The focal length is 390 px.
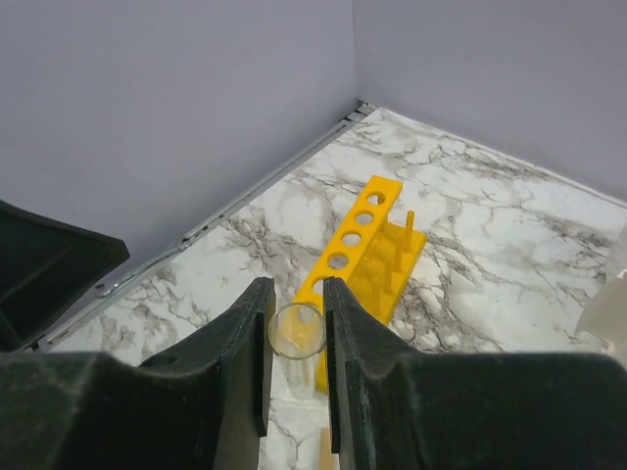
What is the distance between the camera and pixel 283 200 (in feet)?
1.922

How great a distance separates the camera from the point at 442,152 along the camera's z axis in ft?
2.010

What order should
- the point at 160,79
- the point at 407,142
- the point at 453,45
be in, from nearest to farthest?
the point at 160,79
the point at 453,45
the point at 407,142

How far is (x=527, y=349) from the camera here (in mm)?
401

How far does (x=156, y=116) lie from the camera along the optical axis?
487 millimetres

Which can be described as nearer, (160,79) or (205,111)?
(160,79)

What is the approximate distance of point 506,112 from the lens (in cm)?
55.8

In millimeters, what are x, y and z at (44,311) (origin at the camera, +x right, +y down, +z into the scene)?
(-131, 36, 183)

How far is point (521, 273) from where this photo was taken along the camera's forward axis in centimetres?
45.8

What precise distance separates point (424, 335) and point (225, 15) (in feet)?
1.514

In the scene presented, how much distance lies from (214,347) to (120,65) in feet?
1.490

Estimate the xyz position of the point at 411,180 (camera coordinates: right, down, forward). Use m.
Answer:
(0.144, -0.085, 0.580)

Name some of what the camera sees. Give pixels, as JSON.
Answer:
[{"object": "clear glass tube", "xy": [297, 362]}]

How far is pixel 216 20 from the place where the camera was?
48.1 centimetres

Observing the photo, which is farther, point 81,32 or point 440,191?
point 440,191

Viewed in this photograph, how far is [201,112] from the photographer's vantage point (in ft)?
1.739

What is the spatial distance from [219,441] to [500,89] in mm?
604

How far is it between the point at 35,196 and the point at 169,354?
1.515 ft
